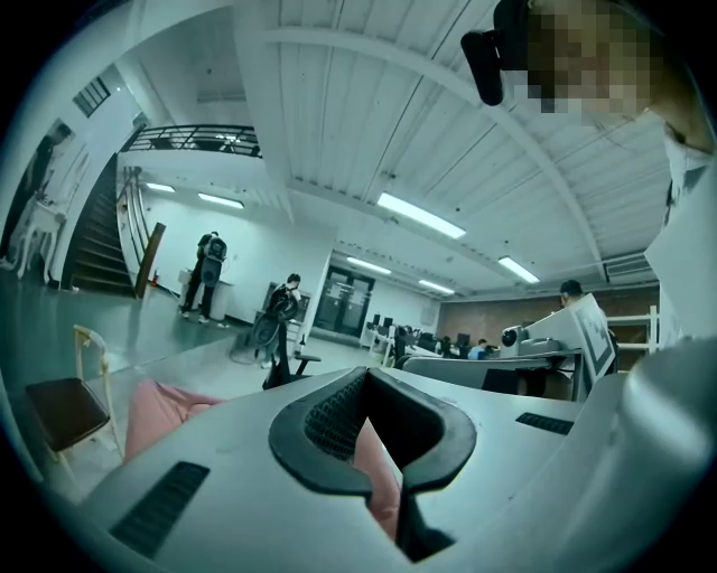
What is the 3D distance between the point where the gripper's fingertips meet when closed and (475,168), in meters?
2.19

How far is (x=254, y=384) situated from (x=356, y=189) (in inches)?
114.54

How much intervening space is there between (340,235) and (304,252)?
38.75 inches

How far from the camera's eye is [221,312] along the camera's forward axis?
97.53 inches

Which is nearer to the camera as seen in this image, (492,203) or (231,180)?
(492,203)

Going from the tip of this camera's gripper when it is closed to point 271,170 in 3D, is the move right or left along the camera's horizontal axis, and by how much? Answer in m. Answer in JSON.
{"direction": "left", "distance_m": 1.251}

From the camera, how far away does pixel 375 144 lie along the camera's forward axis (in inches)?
59.93

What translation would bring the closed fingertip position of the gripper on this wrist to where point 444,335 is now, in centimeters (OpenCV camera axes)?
(247.7, 147.1, 467.2)

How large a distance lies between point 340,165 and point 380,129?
0.75 m

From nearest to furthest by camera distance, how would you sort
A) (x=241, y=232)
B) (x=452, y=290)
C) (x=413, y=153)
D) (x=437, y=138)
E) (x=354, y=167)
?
(x=437, y=138) < (x=413, y=153) < (x=354, y=167) < (x=241, y=232) < (x=452, y=290)

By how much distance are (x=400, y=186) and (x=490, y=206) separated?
122.9cm

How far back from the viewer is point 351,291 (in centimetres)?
457.2

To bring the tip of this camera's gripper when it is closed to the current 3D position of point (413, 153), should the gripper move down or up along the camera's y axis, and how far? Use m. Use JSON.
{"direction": "up", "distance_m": 1.458}

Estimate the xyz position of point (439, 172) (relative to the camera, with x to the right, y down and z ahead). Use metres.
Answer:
(0.882, -1.290, 1.640)

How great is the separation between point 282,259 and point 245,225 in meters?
1.13

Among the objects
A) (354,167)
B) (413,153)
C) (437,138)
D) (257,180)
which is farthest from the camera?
(257,180)

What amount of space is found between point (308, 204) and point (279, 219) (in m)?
0.84

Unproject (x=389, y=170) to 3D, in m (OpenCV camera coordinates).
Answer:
(0.326, -1.401, 1.831)

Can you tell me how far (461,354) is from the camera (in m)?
3.55

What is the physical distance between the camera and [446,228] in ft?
6.50

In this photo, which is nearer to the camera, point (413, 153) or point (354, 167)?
point (413, 153)

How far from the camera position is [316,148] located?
1701 mm

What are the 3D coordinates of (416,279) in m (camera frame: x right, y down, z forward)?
(1.461, -0.166, 4.507)

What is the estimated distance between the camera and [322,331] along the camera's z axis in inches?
171.90

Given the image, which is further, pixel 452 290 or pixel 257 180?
pixel 452 290

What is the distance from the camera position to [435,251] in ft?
10.96

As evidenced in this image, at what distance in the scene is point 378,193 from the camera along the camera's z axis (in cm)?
226.2
